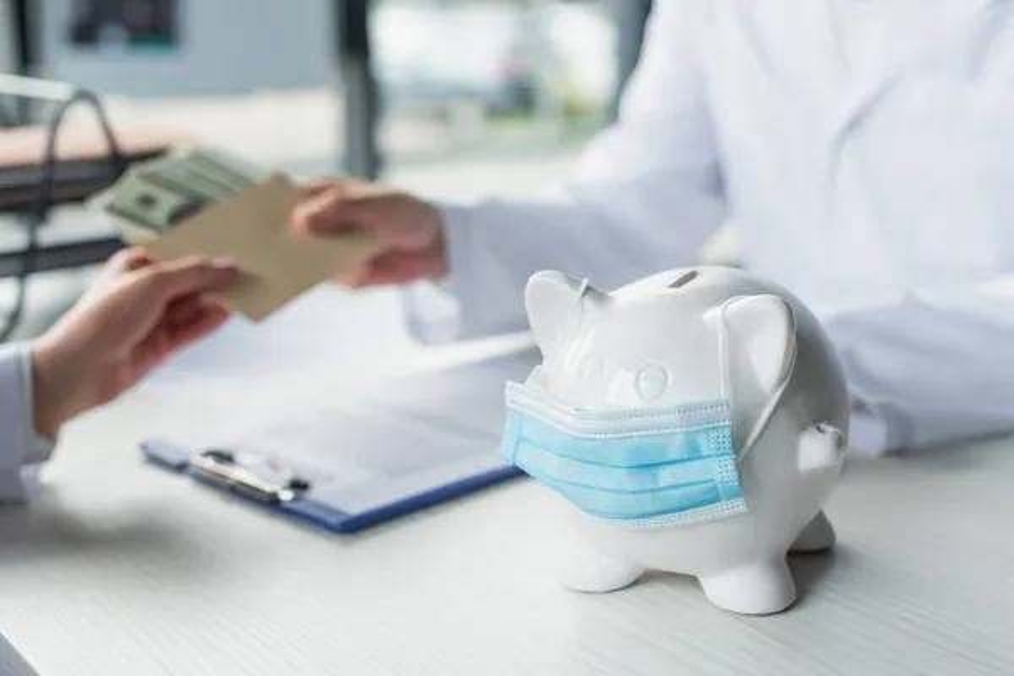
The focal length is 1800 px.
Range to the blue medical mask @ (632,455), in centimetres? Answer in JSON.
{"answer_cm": 105.4}

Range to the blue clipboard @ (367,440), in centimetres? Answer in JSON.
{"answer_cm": 140.2}

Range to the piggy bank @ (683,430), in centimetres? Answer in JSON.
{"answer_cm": 104.3}

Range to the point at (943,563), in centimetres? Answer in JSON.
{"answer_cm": 116.7}

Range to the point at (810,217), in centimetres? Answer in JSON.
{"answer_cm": 172.6}

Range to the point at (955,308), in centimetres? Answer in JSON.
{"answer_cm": 142.1}

